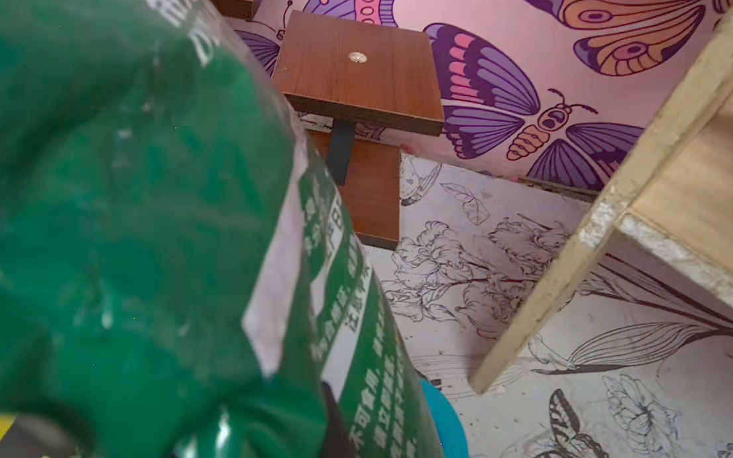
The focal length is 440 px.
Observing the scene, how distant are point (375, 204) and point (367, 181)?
0.108ft

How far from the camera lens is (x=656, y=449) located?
0.423 metres

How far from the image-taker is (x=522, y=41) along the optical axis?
522 millimetres

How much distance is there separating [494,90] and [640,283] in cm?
24.4

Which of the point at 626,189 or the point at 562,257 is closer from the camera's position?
the point at 626,189

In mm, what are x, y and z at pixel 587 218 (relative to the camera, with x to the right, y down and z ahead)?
(119, -8, 273)

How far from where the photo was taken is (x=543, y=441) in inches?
15.88

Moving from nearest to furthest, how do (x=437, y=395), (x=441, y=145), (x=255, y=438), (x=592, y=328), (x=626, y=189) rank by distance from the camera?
(x=255, y=438) < (x=626, y=189) < (x=437, y=395) < (x=592, y=328) < (x=441, y=145)

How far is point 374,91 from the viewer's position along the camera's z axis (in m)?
0.378

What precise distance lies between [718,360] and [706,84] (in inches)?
14.60

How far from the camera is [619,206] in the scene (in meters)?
0.257

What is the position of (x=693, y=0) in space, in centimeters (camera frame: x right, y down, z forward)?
(32.1, -21.6, 47.8)

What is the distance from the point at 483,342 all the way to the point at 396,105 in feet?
0.712

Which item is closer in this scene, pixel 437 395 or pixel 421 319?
pixel 437 395

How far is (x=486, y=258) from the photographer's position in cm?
51.0

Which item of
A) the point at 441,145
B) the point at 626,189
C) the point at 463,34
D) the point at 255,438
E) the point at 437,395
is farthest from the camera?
the point at 441,145

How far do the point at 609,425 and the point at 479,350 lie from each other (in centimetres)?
10.5

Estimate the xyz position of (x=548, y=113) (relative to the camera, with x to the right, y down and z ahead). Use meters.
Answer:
(0.217, -0.136, 0.576)

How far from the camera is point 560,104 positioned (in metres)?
0.568

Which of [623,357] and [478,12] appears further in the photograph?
[478,12]

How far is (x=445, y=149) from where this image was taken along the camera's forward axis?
0.627 meters

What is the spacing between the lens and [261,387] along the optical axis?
6.7cm

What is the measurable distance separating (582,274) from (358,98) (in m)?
0.195
